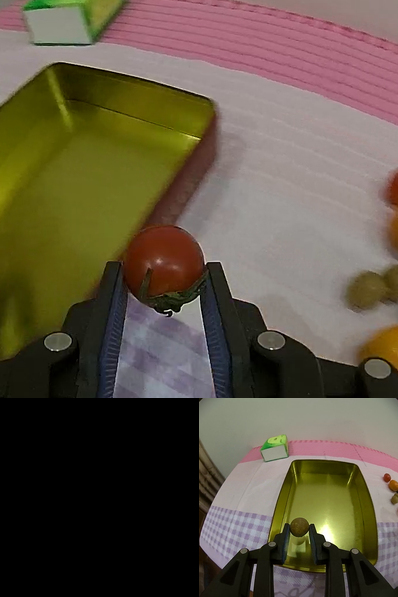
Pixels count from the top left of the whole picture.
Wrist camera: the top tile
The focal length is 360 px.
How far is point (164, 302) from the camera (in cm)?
10.9
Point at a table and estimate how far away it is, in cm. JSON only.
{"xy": [281, 158], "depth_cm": 27.9}
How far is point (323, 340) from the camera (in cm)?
18.9
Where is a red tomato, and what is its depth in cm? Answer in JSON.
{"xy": [163, 260], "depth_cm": 10.9}
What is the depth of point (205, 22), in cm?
42.5
